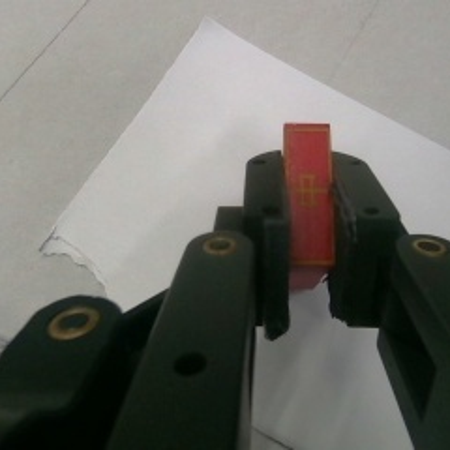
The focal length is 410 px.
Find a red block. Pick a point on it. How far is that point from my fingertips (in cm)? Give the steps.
Where the fingertips would meet: pixel (291, 207), depth ≈ 10.8 cm
Red block: pixel (308, 141), depth ≈ 10.7 cm
Ahead = object depth − fingertip depth = 10.7 − 10.8 = -0.1 cm
Right of the fingertips ≈ 0.4 cm
Down from the fingertips ≈ -1.7 cm
Total distance = √(ahead² + right² + down²) = √((-0.1)² + 0.4² + (-1.7)²) = 1.7 cm
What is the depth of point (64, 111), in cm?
13.6
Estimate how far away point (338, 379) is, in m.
0.119
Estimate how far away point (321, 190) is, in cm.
10.4
